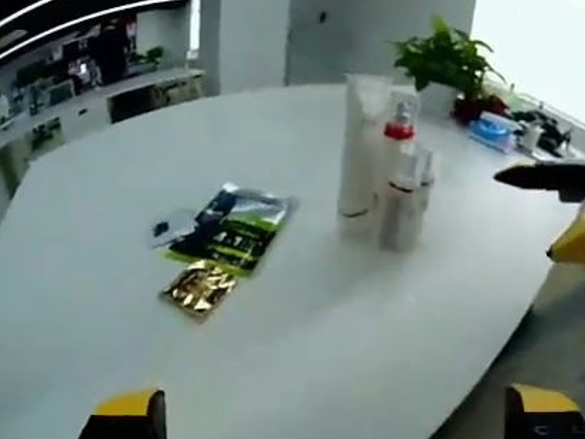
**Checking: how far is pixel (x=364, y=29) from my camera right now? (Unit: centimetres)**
roughly 241.7 cm

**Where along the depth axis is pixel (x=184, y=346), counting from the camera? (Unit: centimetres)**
roughly 23.0 cm

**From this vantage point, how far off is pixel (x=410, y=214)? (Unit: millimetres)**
roughly 302 mm

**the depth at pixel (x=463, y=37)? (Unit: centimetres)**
roughly 79.8 cm

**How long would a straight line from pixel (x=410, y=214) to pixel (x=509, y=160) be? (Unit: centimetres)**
roughly 60.1 cm

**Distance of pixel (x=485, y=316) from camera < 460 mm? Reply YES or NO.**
YES

